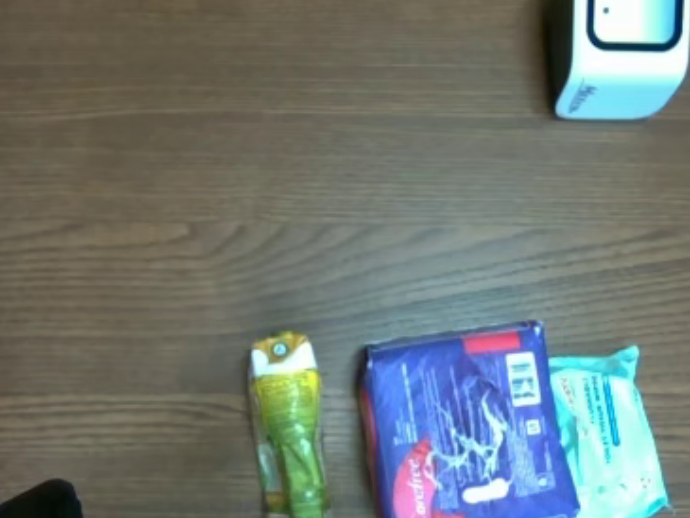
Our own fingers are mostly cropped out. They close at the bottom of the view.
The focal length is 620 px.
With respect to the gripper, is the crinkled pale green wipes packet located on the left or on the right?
Right.

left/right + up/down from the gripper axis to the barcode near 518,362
0.080 meters to the right, 0.138 meters down.

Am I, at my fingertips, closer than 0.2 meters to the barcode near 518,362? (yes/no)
No.

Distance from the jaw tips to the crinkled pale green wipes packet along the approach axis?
Roughly 0.263 meters.

